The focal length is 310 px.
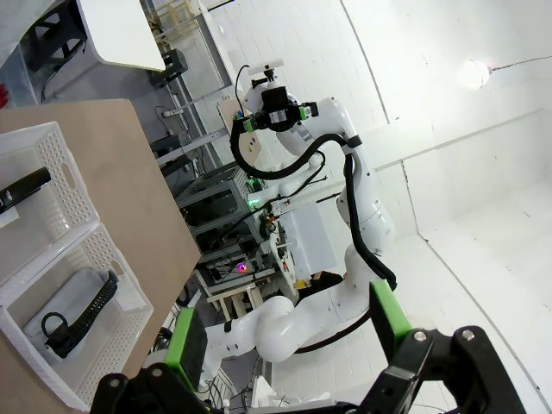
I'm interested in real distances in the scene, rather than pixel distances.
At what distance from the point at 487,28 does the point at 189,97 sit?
14.164 feet

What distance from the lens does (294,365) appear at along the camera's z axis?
3.273 meters

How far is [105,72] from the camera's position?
7.416 feet

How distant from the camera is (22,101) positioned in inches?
46.03

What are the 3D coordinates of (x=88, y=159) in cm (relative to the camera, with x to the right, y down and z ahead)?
(-44.4, -12.2, 63.7)

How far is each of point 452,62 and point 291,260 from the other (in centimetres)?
338.3

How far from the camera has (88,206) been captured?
51.4 centimetres

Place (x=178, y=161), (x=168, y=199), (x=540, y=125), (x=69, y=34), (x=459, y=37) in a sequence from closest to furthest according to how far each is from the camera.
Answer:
(x=168, y=199)
(x=69, y=34)
(x=178, y=161)
(x=459, y=37)
(x=540, y=125)

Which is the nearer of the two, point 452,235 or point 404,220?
point 452,235

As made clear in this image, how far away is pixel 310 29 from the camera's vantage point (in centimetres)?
344.6

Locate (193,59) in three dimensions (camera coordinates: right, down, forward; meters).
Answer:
(-1.098, -2.002, 3.677)

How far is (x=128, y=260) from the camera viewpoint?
2.244 ft

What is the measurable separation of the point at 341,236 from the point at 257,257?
1.723 metres

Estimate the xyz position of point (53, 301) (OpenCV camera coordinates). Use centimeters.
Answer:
(-37.9, 15.1, 41.8)

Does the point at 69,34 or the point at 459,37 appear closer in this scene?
the point at 69,34

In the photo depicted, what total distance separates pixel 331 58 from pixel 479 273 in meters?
3.227

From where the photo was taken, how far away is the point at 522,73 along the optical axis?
331.6 cm

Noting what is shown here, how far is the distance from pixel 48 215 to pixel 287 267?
7.269ft

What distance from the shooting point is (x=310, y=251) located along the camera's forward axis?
270.9cm

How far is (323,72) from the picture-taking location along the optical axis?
144.65 inches

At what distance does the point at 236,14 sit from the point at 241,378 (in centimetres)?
422.6

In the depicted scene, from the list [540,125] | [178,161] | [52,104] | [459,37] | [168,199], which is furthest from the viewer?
[540,125]

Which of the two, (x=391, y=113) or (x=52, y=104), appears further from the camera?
(x=391, y=113)
